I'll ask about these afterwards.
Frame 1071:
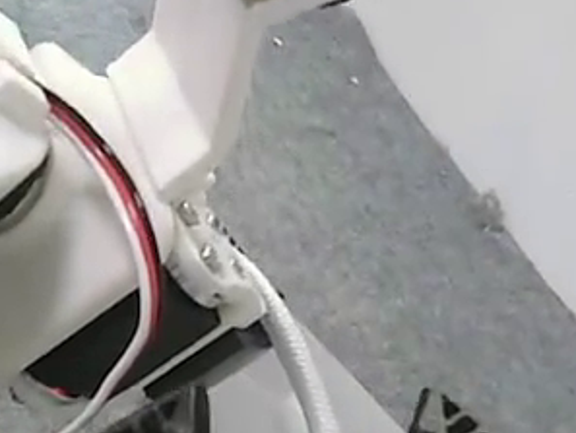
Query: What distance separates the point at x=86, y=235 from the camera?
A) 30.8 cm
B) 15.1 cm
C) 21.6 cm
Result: B) 15.1 cm
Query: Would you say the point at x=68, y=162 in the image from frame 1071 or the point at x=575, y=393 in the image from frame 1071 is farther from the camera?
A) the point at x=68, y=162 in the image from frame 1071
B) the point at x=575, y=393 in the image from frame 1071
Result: B) the point at x=575, y=393 in the image from frame 1071
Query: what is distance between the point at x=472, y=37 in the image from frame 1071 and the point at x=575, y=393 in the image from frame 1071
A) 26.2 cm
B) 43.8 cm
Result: A) 26.2 cm
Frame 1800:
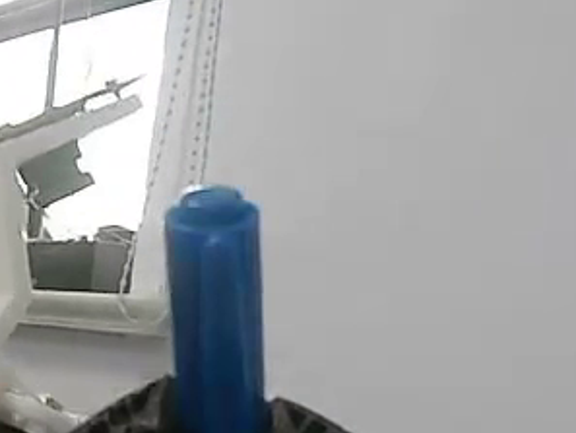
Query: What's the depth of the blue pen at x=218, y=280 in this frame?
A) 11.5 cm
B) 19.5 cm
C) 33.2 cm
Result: A) 11.5 cm
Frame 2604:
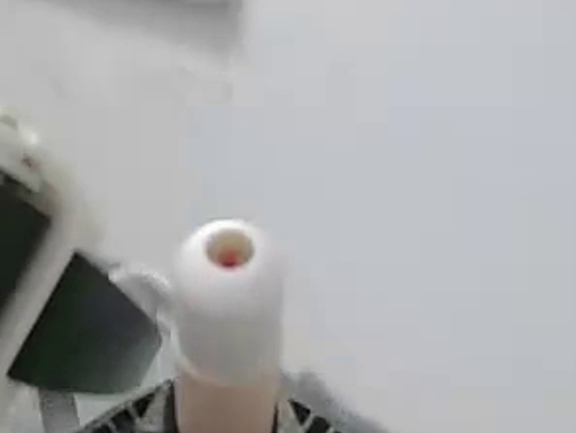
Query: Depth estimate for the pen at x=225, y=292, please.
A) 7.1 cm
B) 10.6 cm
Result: B) 10.6 cm
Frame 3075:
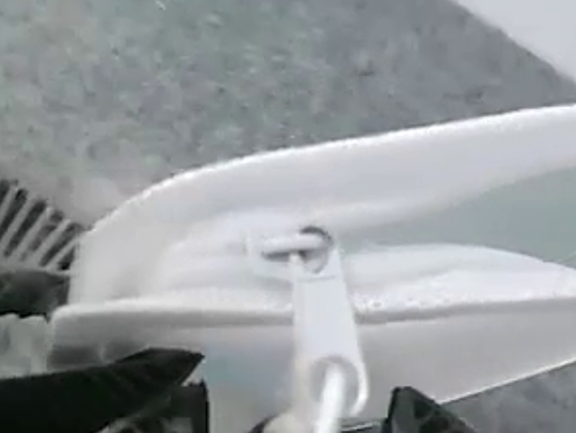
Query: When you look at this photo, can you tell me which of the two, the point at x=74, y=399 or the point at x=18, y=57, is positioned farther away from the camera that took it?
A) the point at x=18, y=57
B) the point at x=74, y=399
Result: A) the point at x=18, y=57
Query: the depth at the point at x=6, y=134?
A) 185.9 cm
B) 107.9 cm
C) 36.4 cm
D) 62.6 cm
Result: C) 36.4 cm
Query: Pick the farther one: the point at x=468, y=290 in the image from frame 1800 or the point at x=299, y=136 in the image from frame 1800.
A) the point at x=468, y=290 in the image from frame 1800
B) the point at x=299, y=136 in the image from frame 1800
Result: B) the point at x=299, y=136 in the image from frame 1800
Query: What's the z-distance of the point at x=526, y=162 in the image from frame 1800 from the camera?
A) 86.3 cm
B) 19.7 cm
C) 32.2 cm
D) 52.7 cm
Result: D) 52.7 cm
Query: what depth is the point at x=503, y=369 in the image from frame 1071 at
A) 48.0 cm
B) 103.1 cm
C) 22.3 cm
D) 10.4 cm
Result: A) 48.0 cm
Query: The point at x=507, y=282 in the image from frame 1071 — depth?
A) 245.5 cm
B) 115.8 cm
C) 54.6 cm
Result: C) 54.6 cm
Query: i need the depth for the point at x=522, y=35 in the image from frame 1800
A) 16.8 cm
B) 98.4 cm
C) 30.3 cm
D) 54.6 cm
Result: D) 54.6 cm
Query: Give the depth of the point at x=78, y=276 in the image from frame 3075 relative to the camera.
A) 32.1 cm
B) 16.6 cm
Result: B) 16.6 cm
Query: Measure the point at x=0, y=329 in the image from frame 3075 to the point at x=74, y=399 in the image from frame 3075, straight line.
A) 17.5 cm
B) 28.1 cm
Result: A) 17.5 cm
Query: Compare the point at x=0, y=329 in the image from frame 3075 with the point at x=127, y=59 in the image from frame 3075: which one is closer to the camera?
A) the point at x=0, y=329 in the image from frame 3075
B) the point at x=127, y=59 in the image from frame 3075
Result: A) the point at x=0, y=329 in the image from frame 3075
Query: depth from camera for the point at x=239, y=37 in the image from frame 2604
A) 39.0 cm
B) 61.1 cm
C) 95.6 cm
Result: B) 61.1 cm
